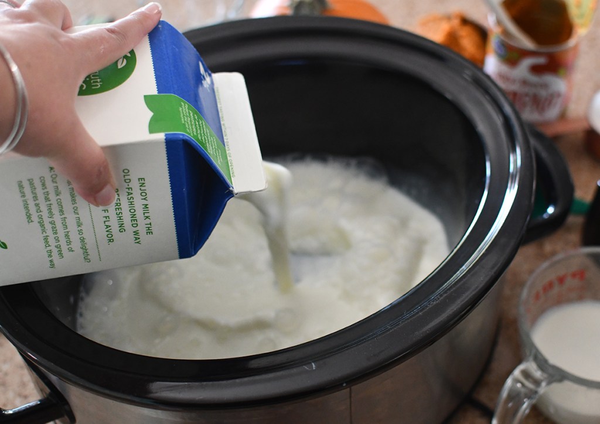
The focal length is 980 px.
From the camera's point of view, is the canned pumpkin can at pixel 531,74 or the slow cooker handle at pixel 549,187 farther away? Answer in a sentence. Answer: The canned pumpkin can sits farther back.
What's the distance to the spot at pixel 102,45 from the camera position? Tell me briefly. Answer: Looks like 702 mm.
Tell me the distance from the viewpoint to the spot at pixel 476,40. Tell me briefly. Answer: Close to 1181 mm.
Which is the closer of the two, the spot at pixel 550,325 or the spot at pixel 9,117? Answer in a sentence. Answer: It looks like the spot at pixel 9,117 is nearer.
Between the slow cooker handle at pixel 549,187 and the canned pumpkin can at pixel 531,74, how far is it? Answer in a sentence. Answer: That's roughly 213 mm.
